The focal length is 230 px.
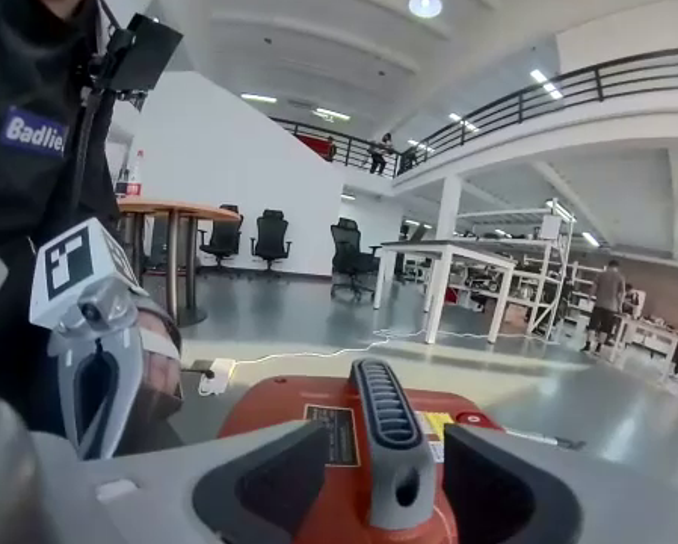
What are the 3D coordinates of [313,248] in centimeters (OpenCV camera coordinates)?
(-47.5, -43.3, 426.9)

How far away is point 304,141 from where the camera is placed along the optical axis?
5.293 metres

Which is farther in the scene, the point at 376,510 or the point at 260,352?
the point at 260,352

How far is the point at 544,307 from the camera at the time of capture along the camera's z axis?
2.190 m

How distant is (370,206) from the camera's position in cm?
662.0

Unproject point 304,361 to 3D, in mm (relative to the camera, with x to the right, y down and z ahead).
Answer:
(-180, 434, 1067)

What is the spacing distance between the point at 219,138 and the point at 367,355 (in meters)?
4.173

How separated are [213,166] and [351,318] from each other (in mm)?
3425

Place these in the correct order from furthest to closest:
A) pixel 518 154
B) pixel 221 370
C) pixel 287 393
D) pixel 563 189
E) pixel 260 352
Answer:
pixel 563 189
pixel 518 154
pixel 260 352
pixel 221 370
pixel 287 393

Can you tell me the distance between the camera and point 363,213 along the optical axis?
6581 millimetres

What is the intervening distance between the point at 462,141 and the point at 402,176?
67.95 inches

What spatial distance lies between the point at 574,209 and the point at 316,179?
512.5cm

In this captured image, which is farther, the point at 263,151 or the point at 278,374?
the point at 263,151

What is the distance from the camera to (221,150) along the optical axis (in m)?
3.543

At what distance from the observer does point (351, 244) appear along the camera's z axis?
10.451ft

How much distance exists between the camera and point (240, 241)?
151.48 inches

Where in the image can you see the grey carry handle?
(382, 442)

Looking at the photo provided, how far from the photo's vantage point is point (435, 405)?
174 millimetres
